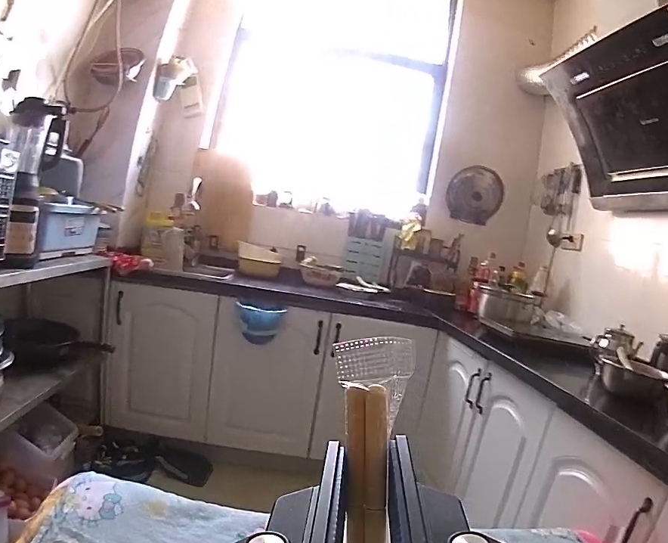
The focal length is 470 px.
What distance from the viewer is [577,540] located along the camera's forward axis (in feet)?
1.830

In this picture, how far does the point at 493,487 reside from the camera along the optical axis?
107.2 centimetres

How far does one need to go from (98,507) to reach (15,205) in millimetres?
850

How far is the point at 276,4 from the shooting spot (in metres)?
2.261

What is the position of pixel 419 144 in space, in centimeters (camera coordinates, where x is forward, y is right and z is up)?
(233.3, 43.2, 66.9)

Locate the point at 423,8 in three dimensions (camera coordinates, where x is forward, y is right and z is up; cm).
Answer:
(233.0, 47.6, 152.2)

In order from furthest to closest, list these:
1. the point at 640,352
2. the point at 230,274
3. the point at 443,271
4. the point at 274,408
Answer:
the point at 443,271 > the point at 230,274 > the point at 274,408 > the point at 640,352

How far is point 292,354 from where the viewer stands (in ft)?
5.470

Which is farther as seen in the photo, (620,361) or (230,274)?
(230,274)

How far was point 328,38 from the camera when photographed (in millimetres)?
2288

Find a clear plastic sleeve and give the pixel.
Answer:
(364,442)

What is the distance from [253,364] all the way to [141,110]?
1.195 metres

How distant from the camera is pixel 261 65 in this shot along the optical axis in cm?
225.5

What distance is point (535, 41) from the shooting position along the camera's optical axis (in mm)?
2257

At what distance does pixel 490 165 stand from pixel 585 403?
1.712m

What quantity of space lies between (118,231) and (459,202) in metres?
1.585

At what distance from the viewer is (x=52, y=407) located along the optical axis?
4.138ft
